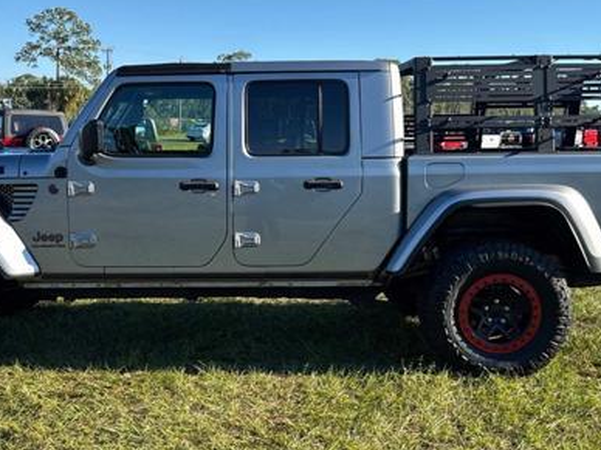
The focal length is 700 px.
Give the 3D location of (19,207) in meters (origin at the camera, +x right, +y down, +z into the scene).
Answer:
(-1.66, -0.10, 4.09)

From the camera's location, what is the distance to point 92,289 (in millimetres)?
4209

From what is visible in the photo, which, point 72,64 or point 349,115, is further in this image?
point 72,64

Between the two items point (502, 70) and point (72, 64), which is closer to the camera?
point (502, 70)

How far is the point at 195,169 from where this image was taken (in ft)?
13.4

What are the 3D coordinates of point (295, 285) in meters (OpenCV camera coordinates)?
(-0.03, 0.36, 4.22)

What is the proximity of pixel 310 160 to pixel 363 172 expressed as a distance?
311 millimetres

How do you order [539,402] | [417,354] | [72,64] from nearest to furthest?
[539,402], [417,354], [72,64]

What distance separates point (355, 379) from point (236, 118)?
5.48 ft

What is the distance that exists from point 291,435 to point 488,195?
1.74 metres

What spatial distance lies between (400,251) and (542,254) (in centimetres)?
87

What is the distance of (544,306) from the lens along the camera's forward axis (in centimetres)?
416

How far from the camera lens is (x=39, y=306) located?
18.7 feet

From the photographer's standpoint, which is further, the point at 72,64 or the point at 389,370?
the point at 72,64

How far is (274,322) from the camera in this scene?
532 centimetres

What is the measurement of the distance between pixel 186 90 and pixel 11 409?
204 cm

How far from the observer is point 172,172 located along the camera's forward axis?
4.07 meters

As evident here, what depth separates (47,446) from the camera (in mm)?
3169

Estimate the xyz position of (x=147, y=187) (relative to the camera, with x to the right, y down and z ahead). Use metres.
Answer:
(-0.88, -0.22, 4.06)

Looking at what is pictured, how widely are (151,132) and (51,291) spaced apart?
116 cm

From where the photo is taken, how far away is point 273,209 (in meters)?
4.09

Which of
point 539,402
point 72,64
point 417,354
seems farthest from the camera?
point 72,64

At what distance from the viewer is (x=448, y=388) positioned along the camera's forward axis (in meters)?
3.94
